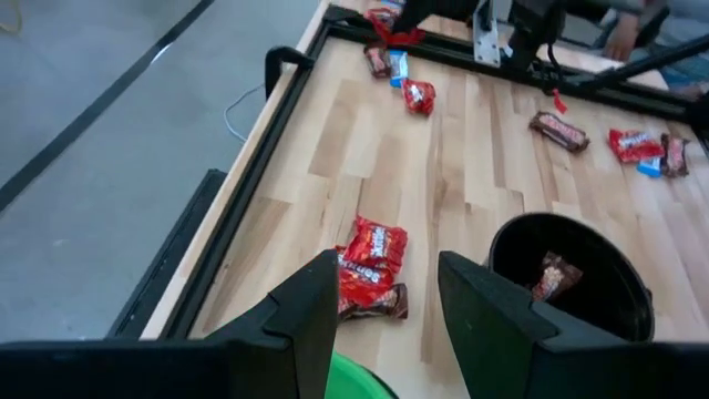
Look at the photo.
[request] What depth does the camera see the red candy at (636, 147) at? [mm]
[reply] about 605 mm
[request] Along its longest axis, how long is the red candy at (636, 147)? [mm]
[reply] about 91 mm
